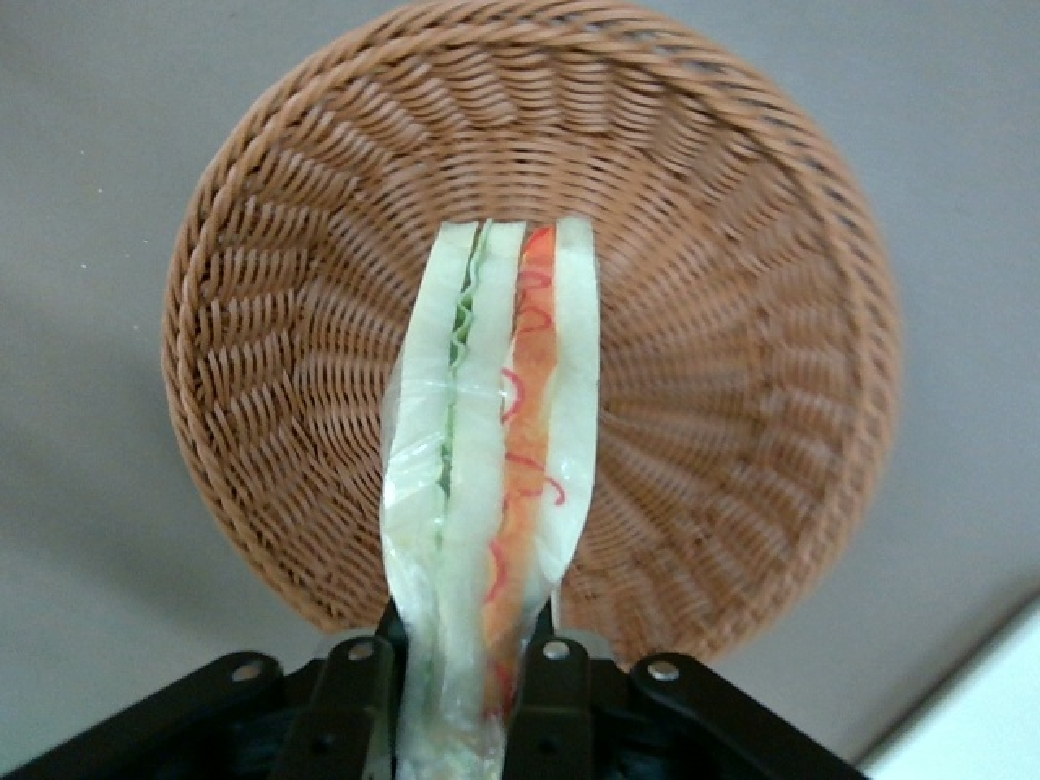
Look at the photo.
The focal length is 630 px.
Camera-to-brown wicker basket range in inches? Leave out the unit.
10.8

